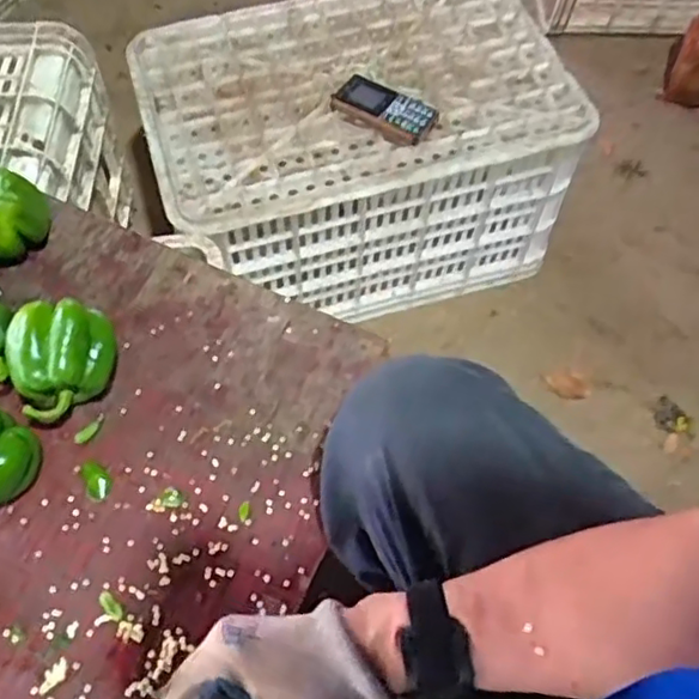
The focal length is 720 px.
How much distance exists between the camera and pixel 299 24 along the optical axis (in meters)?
0.92

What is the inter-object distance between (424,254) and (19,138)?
49.5 cm

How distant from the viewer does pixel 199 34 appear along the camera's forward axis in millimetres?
877

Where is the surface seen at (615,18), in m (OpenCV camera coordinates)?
(0.440, -0.549, 1.201)

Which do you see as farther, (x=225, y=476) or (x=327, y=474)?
(x=225, y=476)

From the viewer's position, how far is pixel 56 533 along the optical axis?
53.7 centimetres

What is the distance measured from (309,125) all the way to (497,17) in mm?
295

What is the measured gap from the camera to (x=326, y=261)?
0.88 metres

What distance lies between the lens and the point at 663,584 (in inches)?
15.08

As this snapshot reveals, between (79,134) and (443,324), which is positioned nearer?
(79,134)

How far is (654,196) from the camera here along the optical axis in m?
1.08

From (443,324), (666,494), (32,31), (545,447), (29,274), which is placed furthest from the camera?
(443,324)

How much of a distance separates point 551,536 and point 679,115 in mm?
980

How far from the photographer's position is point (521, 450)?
0.46 m

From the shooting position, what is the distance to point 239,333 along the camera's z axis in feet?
2.06

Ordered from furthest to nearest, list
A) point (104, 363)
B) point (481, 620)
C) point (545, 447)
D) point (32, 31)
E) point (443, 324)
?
1. point (443, 324)
2. point (32, 31)
3. point (104, 363)
4. point (545, 447)
5. point (481, 620)

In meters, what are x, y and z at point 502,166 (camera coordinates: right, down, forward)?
(0.173, -0.208, 0.822)

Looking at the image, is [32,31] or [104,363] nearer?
[104,363]

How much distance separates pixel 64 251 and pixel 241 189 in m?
0.21

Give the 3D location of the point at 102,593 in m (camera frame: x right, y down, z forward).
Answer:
(-0.179, 0.176, 0.520)

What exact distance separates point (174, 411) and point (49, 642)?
192 millimetres

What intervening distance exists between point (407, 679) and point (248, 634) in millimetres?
90

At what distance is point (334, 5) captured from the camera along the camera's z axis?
0.93 meters
